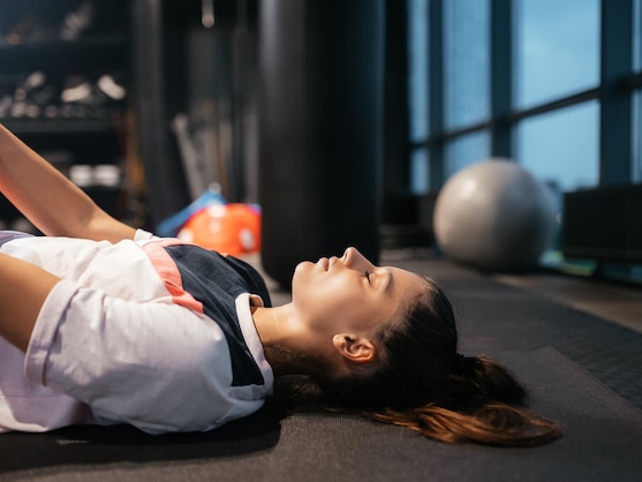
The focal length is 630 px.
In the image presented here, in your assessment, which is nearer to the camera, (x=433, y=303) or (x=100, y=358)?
(x=100, y=358)

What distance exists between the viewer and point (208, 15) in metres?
5.19

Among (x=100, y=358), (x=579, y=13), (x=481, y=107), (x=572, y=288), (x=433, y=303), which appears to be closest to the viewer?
(x=100, y=358)

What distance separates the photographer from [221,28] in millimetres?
5429

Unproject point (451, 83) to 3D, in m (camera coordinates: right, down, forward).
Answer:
(1.06, -1.28, 5.07)

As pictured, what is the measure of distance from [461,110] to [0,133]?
4189 millimetres

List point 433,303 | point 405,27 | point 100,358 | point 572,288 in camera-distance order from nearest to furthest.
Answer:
point 100,358 < point 433,303 < point 572,288 < point 405,27

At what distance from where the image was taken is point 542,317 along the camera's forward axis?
2053 millimetres

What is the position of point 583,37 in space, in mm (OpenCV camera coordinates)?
(1414, -1094, 3339)

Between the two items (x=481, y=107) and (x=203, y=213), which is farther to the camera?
(x=481, y=107)

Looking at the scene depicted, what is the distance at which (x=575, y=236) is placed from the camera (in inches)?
119

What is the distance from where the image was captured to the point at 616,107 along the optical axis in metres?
2.88

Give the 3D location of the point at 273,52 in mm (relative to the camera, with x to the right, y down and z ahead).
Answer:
(-180, -719, 2398)

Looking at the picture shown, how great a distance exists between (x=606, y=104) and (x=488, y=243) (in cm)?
88

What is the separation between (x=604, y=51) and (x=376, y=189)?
1.38 m

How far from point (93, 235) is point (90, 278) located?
0.32m

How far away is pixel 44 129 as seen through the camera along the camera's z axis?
15.8 ft

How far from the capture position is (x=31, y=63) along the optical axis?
5027 millimetres

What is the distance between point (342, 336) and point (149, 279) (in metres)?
0.33

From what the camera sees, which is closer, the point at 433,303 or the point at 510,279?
the point at 433,303

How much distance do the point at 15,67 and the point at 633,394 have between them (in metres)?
5.16

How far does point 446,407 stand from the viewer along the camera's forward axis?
3.48 ft

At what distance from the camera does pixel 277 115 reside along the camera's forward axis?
2.39 metres
